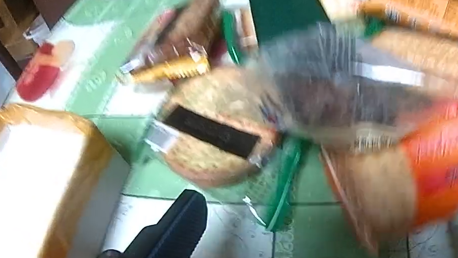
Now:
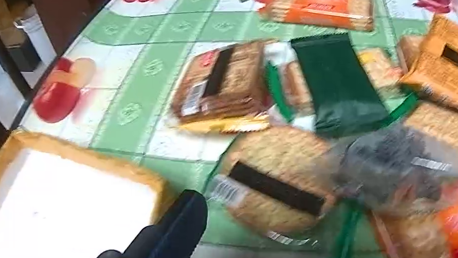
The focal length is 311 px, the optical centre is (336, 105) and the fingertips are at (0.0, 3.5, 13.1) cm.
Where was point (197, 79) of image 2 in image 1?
[150, 35]
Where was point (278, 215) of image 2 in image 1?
[208, 158]
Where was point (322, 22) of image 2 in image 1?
out of view
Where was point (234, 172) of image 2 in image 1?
[170, 117]
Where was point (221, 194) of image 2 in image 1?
[155, 141]
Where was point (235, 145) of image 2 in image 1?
[175, 91]
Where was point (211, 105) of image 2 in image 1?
[156, 54]
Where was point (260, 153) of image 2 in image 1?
[199, 95]
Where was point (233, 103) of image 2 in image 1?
[175, 49]
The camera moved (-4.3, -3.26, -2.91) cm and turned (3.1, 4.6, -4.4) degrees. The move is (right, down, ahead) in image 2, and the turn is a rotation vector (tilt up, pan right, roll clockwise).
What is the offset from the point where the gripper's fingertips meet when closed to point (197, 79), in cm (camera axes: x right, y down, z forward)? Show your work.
Same point in image 1: (150, 35)
Lens distortion: too large to triangulate
Estimated depth ≈ 21.3 cm
Right of the camera ≈ -10.3 cm
Down from the camera ≈ -1.9 cm
From the fingertips = (right, down, depth) - fingertips = (-10.3, -1.9, 21.3) - (0.0, 3.5, 13.1) = (-10.3, -5.4, 8.2) cm
Between the fingers? no
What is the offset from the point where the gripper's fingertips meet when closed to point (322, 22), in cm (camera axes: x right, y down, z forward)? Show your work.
Same point in image 1: out of view, so can't triangulate
Estimated depth ≈ 30.1 cm
Right of the camera ≈ -1.4 cm
Down from the camera ≈ -8.3 cm
From the fingertips = (right, down, depth) - fingertips = (-1.4, -8.3, 30.1) - (0.0, 3.5, 13.1) = (-1.4, -11.8, 17.0) cm
Between the fingers? no
